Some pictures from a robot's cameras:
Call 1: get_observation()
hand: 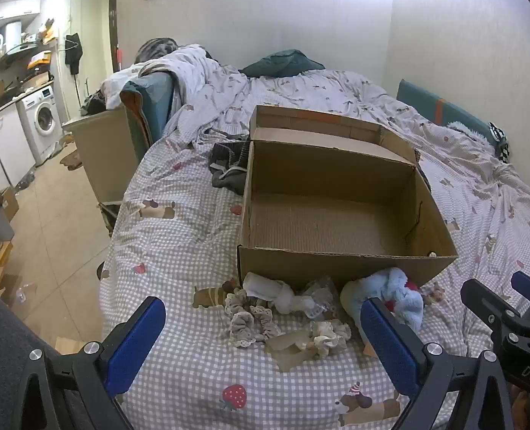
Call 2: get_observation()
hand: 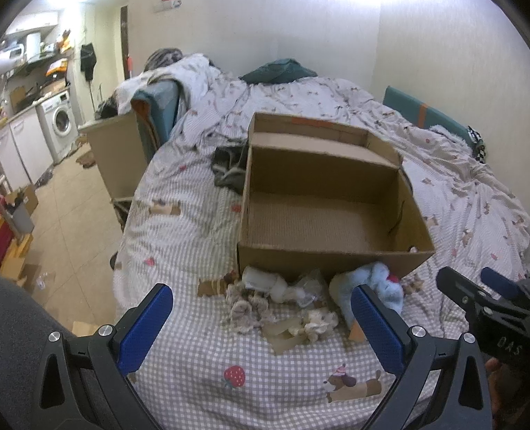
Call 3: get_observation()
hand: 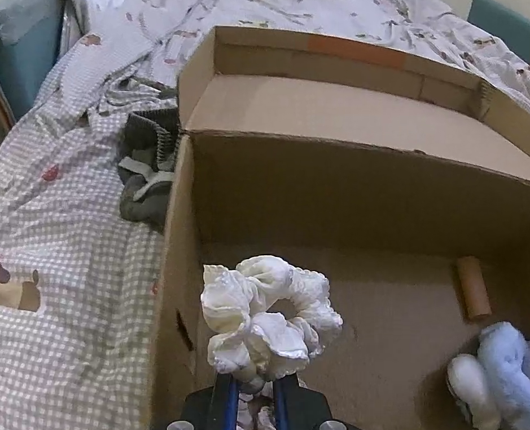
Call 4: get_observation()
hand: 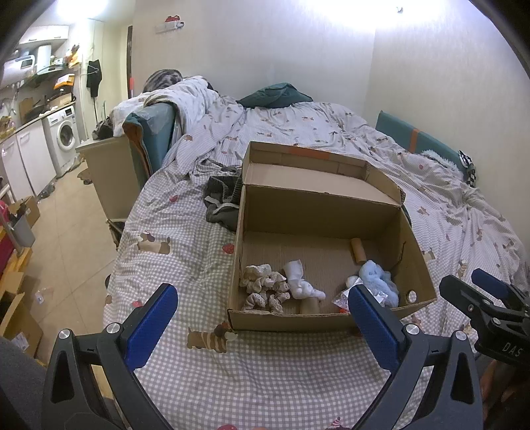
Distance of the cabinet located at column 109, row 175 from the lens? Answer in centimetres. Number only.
68.7

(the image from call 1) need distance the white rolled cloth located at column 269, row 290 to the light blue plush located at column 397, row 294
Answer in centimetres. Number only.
14.5

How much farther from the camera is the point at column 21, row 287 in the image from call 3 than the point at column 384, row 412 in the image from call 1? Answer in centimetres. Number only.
8.2

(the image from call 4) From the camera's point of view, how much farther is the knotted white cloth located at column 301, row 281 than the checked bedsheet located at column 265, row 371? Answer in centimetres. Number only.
8.2

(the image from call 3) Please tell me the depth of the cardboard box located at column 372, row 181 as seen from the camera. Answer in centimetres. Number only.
19.7

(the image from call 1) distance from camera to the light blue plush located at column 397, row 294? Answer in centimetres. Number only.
21.2

